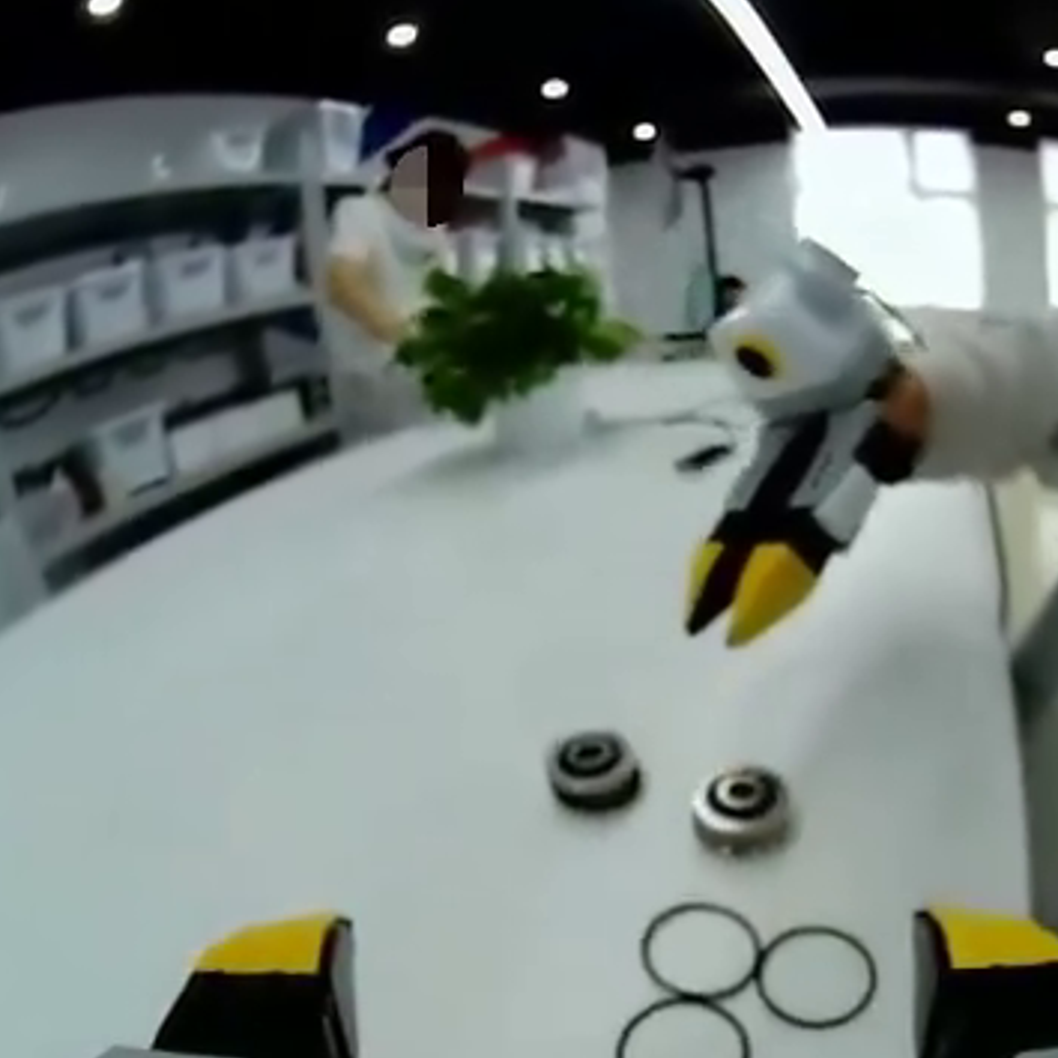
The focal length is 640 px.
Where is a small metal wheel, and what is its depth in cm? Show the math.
Position in the image: (590, 766)
Opposite edges: (548, 772), (641, 772)
Size in pixels = 641 - 548 = 93 px
Real size ≈ 4.2 cm
Depth = focal length * real size / size in pixels = 640 * 4.2 / 93 = 28.9 cm
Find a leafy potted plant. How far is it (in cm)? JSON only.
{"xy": [491, 348], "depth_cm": 80.3}
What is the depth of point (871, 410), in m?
0.273
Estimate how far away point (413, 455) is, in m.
1.048
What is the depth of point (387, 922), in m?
0.232
